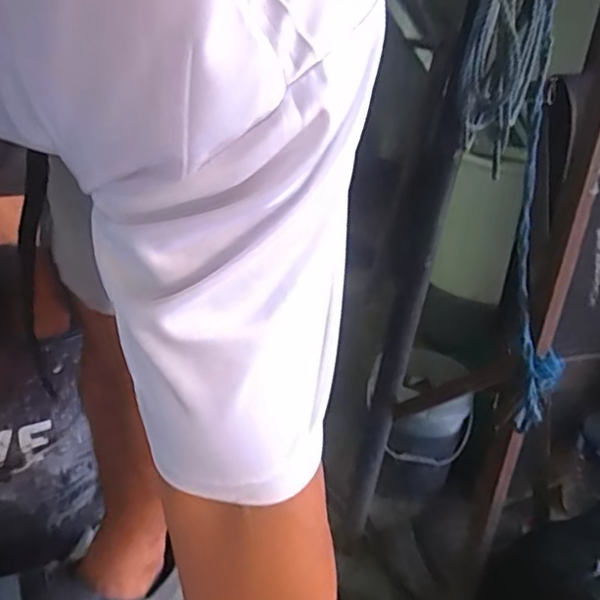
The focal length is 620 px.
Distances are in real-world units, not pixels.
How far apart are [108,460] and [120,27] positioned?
1.465 feet

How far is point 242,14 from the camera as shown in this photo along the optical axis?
0.518ft

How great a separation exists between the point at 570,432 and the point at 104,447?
159.6 centimetres

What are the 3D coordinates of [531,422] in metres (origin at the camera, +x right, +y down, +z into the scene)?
(0.397, 0.209, 1.069)

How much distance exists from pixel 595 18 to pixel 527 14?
1.416 ft

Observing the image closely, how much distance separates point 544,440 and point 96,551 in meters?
1.154

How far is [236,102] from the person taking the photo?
0.543ft

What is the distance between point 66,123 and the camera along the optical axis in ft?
0.592

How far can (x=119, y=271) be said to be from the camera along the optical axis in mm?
227

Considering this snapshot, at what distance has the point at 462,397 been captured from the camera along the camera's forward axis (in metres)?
1.778

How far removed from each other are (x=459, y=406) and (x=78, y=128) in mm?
1722

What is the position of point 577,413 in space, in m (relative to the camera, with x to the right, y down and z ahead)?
(0.790, 0.322, 1.777)

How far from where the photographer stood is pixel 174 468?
279mm

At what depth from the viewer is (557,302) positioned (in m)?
1.079

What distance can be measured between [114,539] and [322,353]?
0.382 m

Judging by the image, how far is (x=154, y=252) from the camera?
8.28 inches

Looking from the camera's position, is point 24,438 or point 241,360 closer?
point 241,360

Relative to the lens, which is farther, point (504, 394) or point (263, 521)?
point (504, 394)

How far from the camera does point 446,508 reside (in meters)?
1.914

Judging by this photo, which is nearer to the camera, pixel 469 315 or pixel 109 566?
pixel 109 566

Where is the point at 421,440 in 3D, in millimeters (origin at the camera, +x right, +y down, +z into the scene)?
(349, 406, 1795)

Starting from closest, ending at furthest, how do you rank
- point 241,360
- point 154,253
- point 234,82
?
1. point 234,82
2. point 154,253
3. point 241,360

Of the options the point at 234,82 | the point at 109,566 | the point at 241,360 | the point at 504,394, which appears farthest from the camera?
the point at 504,394
